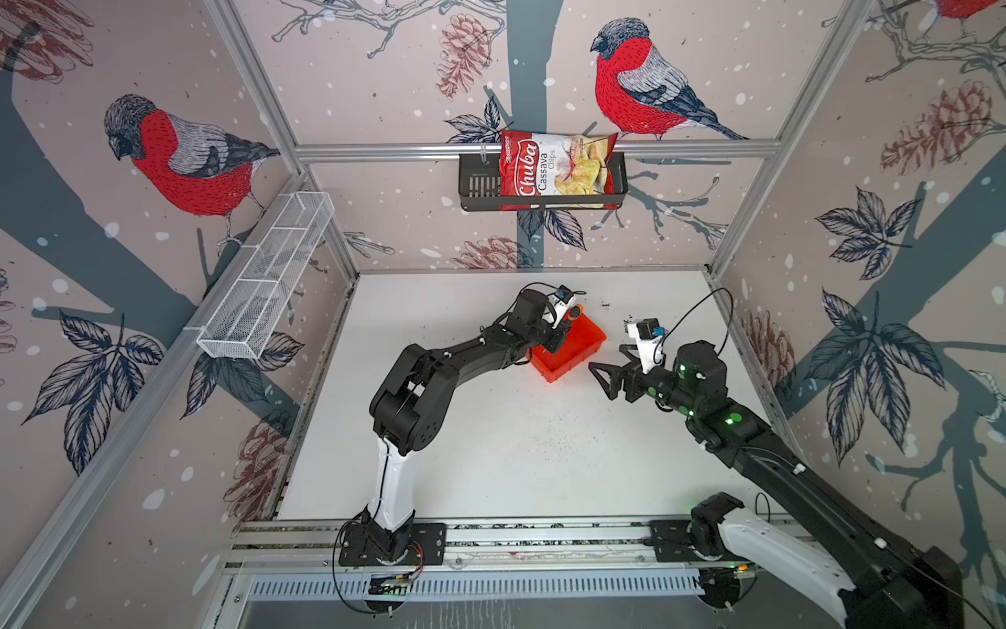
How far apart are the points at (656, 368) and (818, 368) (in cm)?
46.8
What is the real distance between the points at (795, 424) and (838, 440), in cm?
12.9
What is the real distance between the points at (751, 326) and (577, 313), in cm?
55.4
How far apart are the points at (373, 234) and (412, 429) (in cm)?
80.7
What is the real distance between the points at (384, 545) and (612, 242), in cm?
98.2
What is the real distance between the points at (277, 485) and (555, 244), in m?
0.960
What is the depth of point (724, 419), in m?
0.565
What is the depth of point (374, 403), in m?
0.549
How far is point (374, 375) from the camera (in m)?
0.999
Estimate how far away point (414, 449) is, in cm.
53.0
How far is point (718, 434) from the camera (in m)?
0.553
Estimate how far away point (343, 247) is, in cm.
120.2
